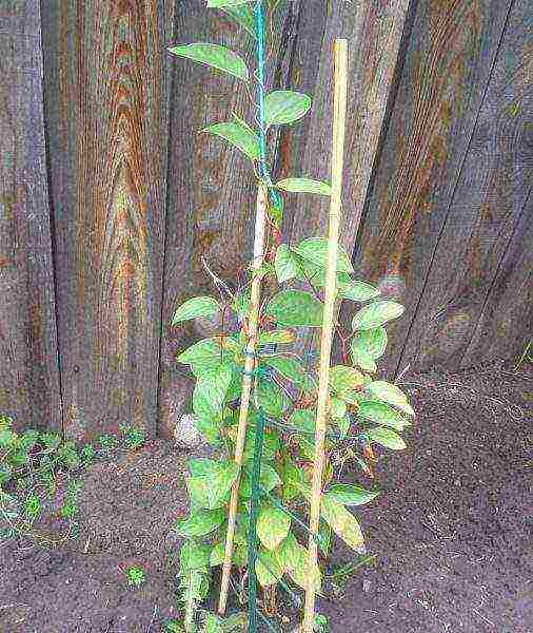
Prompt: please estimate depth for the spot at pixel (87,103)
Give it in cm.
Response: Relative to the camera, the spot at pixel (87,103) sits at a depth of 155cm.

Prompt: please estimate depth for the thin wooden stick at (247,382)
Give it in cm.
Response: Relative to the camera, the thin wooden stick at (247,382) sits at a depth of 131cm.

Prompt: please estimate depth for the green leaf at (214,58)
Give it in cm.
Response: Relative to the camera, the green leaf at (214,58) sits at a depth of 113cm.

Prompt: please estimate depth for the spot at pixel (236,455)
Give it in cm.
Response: Relative to the camera, the spot at pixel (236,455) sits at a depth of 138cm.

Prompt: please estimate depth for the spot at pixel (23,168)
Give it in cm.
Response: Relative to the camera, the spot at pixel (23,168) sits at a depth of 159cm.

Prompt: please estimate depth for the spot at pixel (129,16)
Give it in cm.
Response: Relative to the camera, the spot at pixel (129,16) sits at a depth of 149cm.

